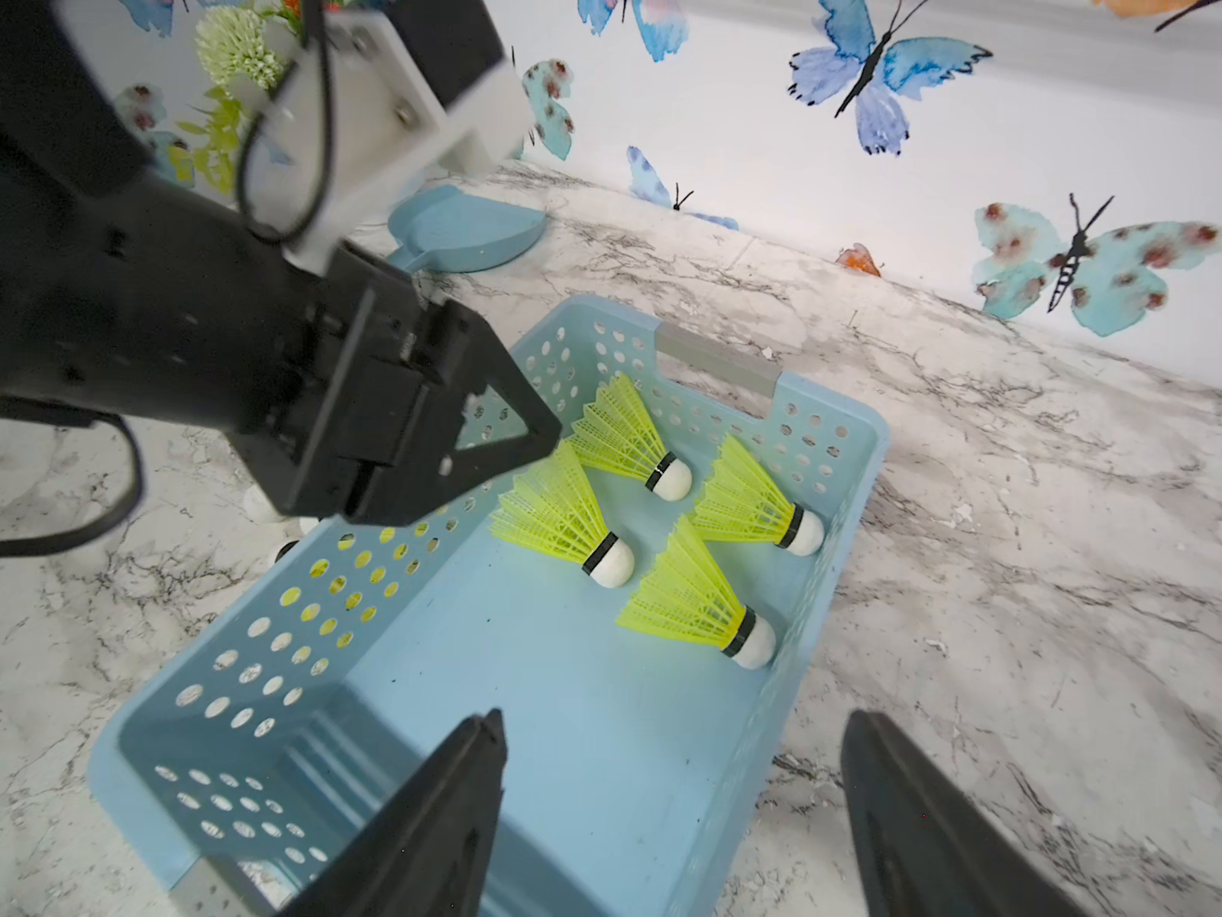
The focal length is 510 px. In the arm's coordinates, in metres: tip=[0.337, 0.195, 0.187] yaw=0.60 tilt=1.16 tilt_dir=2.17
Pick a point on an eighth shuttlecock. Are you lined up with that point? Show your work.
Eighth shuttlecock: at (745, 510)
Going straight down, the gripper lands at: (658, 848)
Offset right in the picture ≈ 0.047 m
Offset up in the picture ≈ 0.142 m
Picture right, in the arm's axes = (cos(yaw), sin(yaw)) = (cos(0.60), sin(0.60)) = (0.825, 0.565)
Picture up, in the arm's axes = (-sin(yaw), cos(yaw)) = (-0.565, 0.825)
Move = offset right × picture right + offset up × picture up = 0.047 × (0.825, 0.565) + 0.142 × (-0.565, 0.825) = (-0.041, 0.144) m
New position = tip + move = (0.337, 0.195) + (-0.041, 0.144) = (0.296, 0.339) m
Distance to move = √((-0.041)² + 0.144²) = 0.150 m
Lined up (within 0.02 m)? 0.150 ≥ 0.02, so no
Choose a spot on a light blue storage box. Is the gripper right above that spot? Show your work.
Light blue storage box: at (454, 625)
Going straight down, the gripper lands at: (658, 848)
Offset right in the picture ≈ -0.114 m
Offset up in the picture ≈ 0.092 m
Picture right, in the arm's axes = (cos(yaw), sin(yaw)) = (cos(0.60), sin(0.60)) = (0.825, 0.565)
Picture up, in the arm's axes = (-sin(yaw), cos(yaw)) = (-0.565, 0.825)
Move = offset right × picture right + offset up × picture up = -0.114 × (0.825, 0.565) + 0.092 × (-0.565, 0.825) = (-0.146, 0.011) m
New position = tip + move = (0.337, 0.195) + (-0.146, 0.011) = (0.191, 0.206) m
Distance to move = √((-0.146)² + 0.011²) = 0.146 m
Lined up (within 0.02 m)? 0.146 ≥ 0.02, so no
